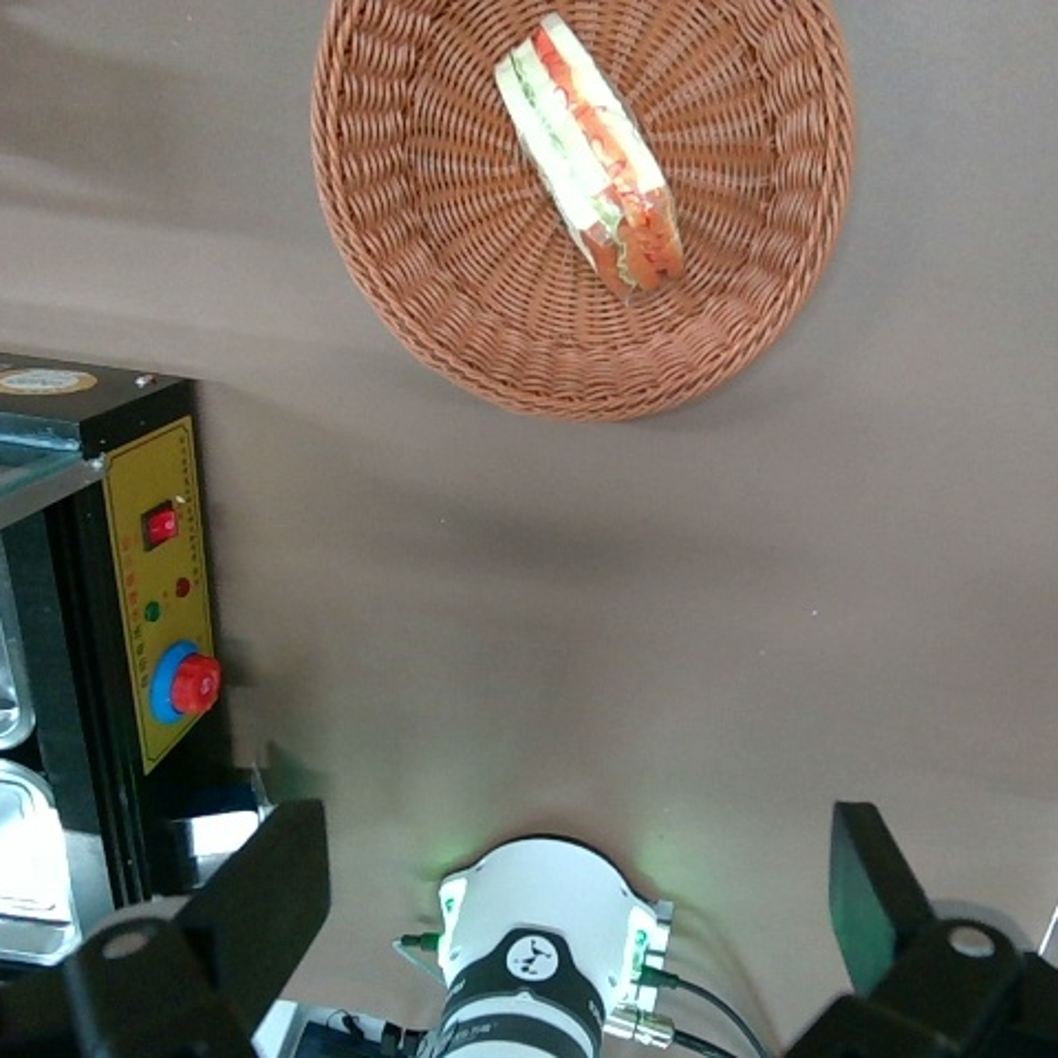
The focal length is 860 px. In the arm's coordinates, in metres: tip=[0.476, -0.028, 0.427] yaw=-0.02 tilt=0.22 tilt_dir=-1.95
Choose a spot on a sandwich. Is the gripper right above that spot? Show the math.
Sandwich: pixel (596, 166)
Spot straight below the gripper: (675, 399)
Offset right in the image ~ -0.035 m
Offset up in the image ~ 0.126 m
Image right, in the arm's axes = (cos(yaw), sin(yaw)) = (cos(-0.02), sin(-0.02)) = (1.000, -0.020)
Image up, in the arm's axes = (-sin(yaw), cos(yaw)) = (0.020, 1.000)
Move = offset right * image right + offset up * image up = -0.035 * (1.000, -0.020) + 0.126 * (0.020, 1.000) = (-0.032, 0.127) m
Goal = tip + move = (0.476, -0.028) + (-0.032, 0.127) = (0.444, 0.099) m
Distance to move = sqrt((-0.032)**2 + 0.127**2) = 0.131 m
Lined up (within 0.02 m)? 0.131 >= 0.02, so no
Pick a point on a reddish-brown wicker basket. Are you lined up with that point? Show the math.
Reddish-brown wicker basket: pixel (439, 210)
Spot straight below the gripper: (675, 399)
Offset right in the image ~ -0.143 m
Offset up in the image ~ 0.106 m
Image right, in the arm's axes = (cos(yaw), sin(yaw)) = (cos(-0.02), sin(-0.02)) = (1.000, -0.020)
Image up, in the arm's axes = (-sin(yaw), cos(yaw)) = (0.020, 1.000)
Move = offset right * image right + offset up * image up = -0.143 * (1.000, -0.020) + 0.106 * (0.020, 1.000) = (-0.141, 0.109) m
Goal = tip + move = (0.476, -0.028) + (-0.141, 0.109) = (0.335, 0.081) m
Distance to move = sqrt((-0.141)**2 + 0.109**2) = 0.178 m
Lined up (within 0.02 m)? 0.178 >= 0.02, so no
